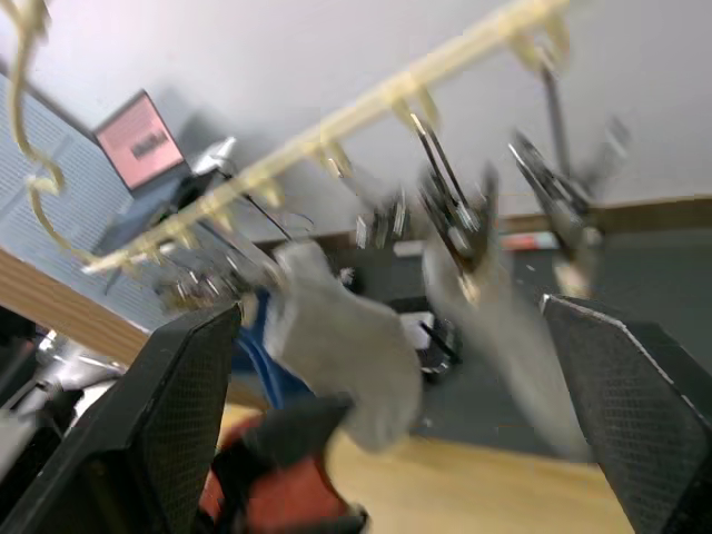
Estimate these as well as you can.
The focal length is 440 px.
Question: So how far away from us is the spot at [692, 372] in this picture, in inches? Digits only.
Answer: 2.6

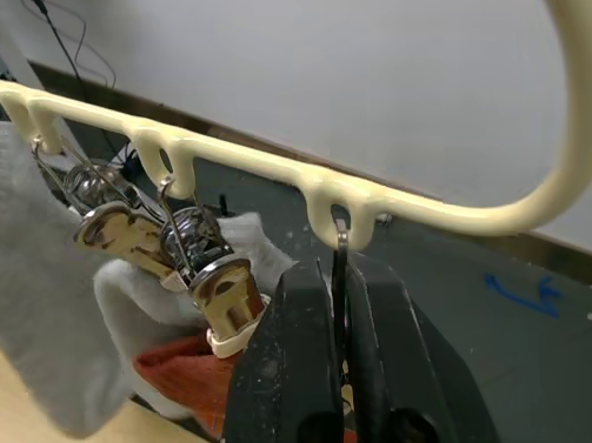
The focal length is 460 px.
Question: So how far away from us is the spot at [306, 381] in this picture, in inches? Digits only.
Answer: 2.5

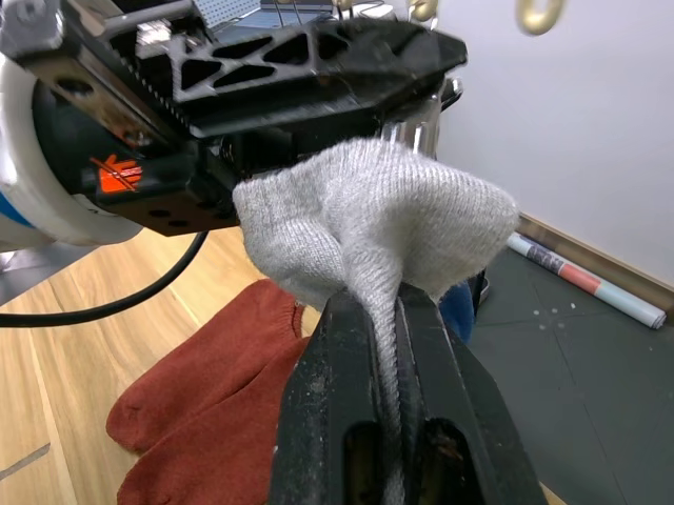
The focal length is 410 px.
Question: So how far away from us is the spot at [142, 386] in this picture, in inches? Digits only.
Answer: 13.4

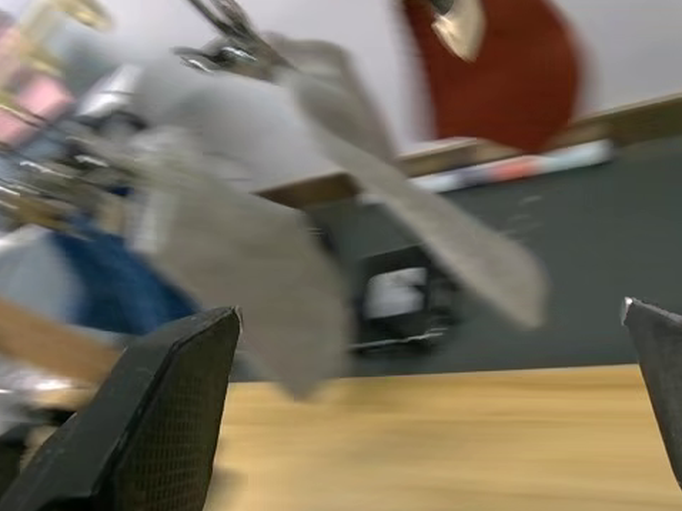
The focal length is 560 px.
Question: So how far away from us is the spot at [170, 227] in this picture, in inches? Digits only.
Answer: 11.0

